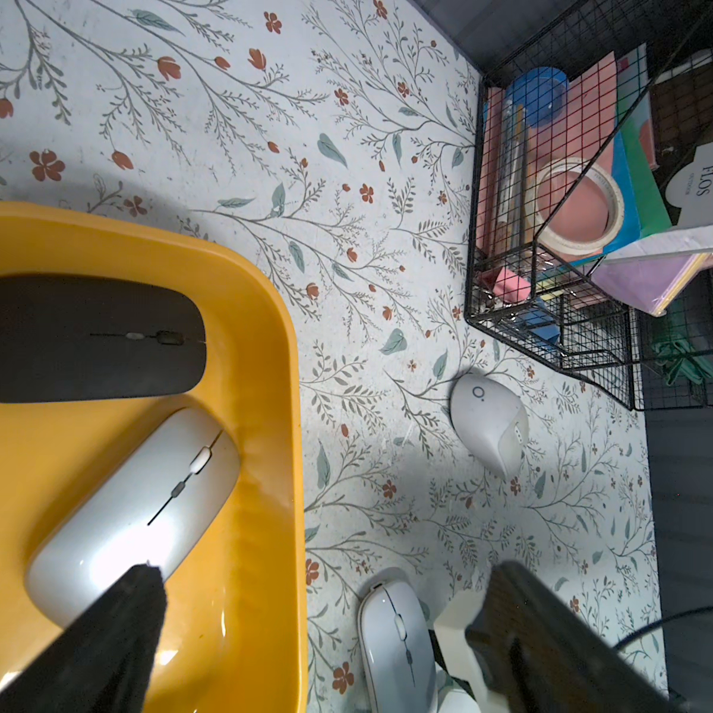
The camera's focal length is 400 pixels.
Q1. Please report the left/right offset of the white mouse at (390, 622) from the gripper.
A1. 1.9 inches to the right

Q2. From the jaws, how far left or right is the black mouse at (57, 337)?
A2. 4.8 inches to the left

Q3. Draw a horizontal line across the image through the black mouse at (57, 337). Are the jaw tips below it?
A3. Yes

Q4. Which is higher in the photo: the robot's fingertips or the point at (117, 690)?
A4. The robot's fingertips

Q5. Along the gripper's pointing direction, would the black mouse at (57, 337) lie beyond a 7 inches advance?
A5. No

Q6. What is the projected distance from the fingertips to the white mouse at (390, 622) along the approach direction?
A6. 4.3 inches

